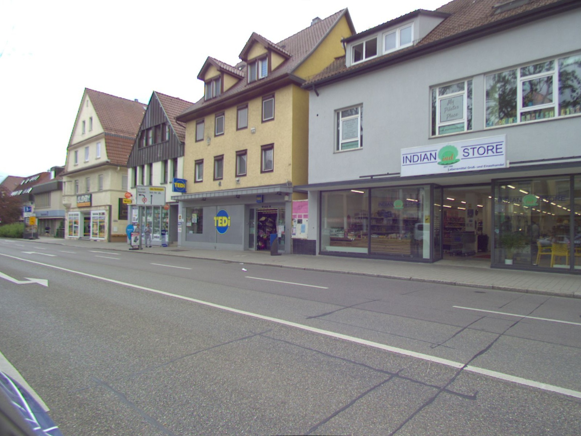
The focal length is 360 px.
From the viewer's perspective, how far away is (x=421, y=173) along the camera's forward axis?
12.6 metres

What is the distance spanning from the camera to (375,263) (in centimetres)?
1369

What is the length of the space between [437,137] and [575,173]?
442 centimetres

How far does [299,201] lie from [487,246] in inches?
416

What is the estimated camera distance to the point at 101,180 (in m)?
36.2

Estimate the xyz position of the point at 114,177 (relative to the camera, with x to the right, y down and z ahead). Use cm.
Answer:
(-1633, -371, 3458)

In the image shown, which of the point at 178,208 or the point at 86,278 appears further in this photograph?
the point at 178,208

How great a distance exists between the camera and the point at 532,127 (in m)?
11.1

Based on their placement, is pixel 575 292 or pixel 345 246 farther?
pixel 345 246

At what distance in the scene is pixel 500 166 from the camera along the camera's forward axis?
10755 millimetres

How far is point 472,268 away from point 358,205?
332 inches

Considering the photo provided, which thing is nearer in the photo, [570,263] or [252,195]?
[570,263]

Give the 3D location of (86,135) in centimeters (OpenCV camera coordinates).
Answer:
(-2114, -837, 3882)

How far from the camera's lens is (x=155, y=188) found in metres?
23.7

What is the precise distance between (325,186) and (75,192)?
36064 millimetres

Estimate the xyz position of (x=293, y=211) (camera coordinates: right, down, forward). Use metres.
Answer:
(0.17, -0.30, 18.11)

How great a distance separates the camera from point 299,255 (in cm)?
1773

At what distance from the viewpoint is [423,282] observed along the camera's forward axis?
9893mm

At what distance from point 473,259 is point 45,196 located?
66790mm

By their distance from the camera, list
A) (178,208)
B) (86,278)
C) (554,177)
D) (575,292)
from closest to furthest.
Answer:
(575,292) → (86,278) → (554,177) → (178,208)

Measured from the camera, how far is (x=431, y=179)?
41.3 ft

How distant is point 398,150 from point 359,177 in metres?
2.05

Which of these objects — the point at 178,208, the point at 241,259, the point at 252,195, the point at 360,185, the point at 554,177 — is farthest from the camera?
the point at 178,208
